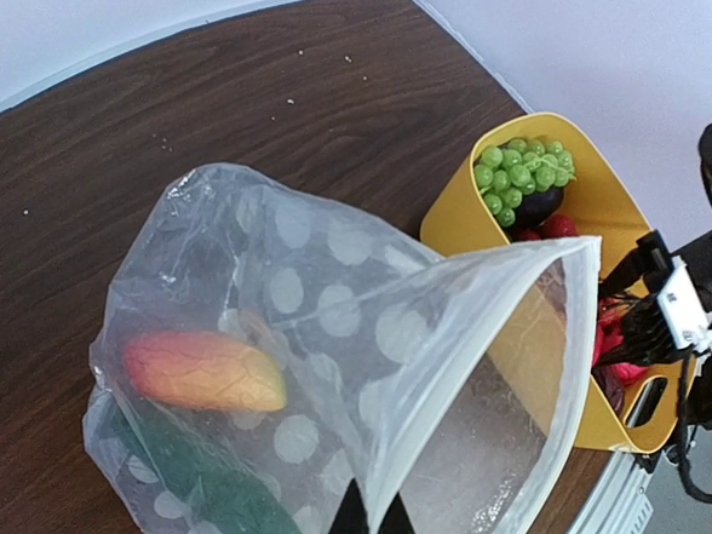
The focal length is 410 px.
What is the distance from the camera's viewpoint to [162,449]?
0.212 meters

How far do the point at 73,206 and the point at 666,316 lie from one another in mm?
439

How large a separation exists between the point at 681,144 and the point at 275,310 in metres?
0.569

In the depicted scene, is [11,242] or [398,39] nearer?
[11,242]

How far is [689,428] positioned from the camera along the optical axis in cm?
43.6

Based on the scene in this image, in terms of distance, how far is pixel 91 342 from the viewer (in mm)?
259

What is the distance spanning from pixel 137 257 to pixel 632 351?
0.333 metres

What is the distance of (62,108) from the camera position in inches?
12.33

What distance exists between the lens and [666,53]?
379mm

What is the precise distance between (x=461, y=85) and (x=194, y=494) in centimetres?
54.8

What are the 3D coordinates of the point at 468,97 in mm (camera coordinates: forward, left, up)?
(504, -149, 230)

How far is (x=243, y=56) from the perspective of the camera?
40.5 cm

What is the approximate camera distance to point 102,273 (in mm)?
280

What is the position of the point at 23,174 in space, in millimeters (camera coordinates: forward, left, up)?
(280, 301, 87)

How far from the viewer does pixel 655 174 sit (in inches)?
18.67

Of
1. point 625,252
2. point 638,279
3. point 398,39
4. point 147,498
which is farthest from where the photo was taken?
point 398,39

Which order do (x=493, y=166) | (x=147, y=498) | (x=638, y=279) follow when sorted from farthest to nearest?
(x=493, y=166), (x=638, y=279), (x=147, y=498)

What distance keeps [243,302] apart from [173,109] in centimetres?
23.7

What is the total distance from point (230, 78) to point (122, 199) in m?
0.176

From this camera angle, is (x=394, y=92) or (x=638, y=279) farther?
(x=394, y=92)

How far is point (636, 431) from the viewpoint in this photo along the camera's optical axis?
0.955ft

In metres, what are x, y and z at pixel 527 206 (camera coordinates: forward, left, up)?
(0.363, -0.163, 0.059)

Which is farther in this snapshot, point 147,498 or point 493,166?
point 493,166
